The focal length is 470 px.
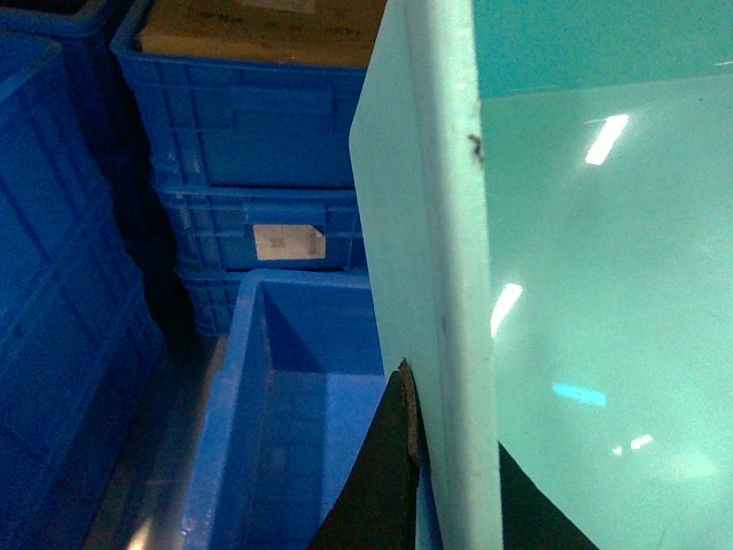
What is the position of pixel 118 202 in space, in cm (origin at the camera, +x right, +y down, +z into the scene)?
(-30.4, -8.9, 58.1)

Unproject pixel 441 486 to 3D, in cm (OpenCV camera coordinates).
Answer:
(1.2, 3.4, 7.4)

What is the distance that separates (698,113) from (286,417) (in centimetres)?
48.1

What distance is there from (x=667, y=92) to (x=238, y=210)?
484mm

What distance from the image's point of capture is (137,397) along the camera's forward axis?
701 millimetres

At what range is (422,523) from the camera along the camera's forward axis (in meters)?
0.084

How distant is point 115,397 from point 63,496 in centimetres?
13.3

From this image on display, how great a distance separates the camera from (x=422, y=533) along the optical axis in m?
0.084

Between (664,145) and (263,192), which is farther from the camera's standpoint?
(263,192)

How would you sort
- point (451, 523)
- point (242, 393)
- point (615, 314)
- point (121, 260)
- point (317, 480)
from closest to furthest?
1. point (451, 523)
2. point (615, 314)
3. point (242, 393)
4. point (317, 480)
5. point (121, 260)

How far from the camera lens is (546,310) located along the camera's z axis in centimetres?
15.3

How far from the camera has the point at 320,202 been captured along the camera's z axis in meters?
0.574

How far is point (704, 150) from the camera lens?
0.170m

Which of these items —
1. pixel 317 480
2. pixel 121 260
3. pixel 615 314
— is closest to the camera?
pixel 615 314

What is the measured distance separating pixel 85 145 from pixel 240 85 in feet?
0.613

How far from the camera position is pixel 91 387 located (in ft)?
1.862

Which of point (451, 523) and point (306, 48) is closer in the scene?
point (451, 523)

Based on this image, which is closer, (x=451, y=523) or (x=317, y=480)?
(x=451, y=523)

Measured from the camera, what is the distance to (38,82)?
41.7 cm

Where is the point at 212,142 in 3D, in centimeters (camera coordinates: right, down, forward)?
(-16.5, -14.2, 50.9)

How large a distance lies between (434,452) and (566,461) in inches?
3.74

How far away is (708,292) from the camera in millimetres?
166

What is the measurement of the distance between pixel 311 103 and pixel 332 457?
14.91 inches
